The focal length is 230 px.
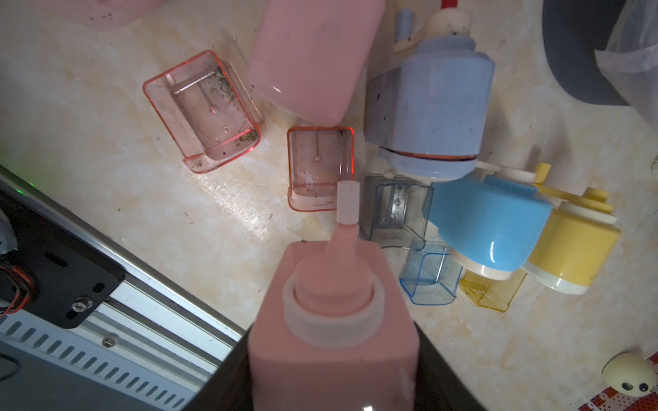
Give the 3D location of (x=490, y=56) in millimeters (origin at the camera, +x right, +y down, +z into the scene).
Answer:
(142, -123, 207)

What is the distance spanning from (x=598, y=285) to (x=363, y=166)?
418mm

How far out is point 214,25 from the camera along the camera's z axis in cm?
16.4

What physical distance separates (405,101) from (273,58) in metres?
0.075

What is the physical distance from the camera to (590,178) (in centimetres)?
27.5

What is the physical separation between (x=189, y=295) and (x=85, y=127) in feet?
0.511

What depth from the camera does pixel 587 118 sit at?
0.247 meters

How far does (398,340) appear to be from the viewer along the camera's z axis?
7.1 centimetres

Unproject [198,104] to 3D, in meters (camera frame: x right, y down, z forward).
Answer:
(-0.103, -0.070, 0.177)

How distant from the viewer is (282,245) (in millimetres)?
229

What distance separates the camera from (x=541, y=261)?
0.210 m

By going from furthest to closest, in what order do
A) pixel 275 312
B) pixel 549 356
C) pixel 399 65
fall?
pixel 549 356
pixel 399 65
pixel 275 312

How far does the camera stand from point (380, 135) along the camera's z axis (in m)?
0.167

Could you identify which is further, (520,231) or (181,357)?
(181,357)

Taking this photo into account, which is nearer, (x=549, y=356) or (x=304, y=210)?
(x=304, y=210)

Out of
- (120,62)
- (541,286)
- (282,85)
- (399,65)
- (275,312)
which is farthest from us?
(541,286)

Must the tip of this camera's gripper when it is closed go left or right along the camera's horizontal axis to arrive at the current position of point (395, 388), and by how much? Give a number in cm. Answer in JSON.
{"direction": "right", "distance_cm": 1.8}

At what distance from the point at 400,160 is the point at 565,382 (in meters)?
0.581

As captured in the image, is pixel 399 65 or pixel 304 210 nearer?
pixel 399 65

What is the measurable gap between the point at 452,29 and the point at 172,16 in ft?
0.592

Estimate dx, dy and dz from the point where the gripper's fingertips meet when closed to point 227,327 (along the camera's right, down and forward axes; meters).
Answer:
(-0.114, 0.076, 0.155)

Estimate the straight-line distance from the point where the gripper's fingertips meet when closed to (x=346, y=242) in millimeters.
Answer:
35

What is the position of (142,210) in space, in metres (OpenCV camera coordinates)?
(-0.160, 0.006, 0.195)

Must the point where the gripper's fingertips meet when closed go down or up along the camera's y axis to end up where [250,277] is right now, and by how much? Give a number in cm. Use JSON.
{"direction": "down", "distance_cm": 2.1}

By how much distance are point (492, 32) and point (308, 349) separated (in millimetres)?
267

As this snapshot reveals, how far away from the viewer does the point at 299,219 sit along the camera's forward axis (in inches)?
8.81

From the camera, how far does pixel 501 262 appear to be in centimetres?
17.8
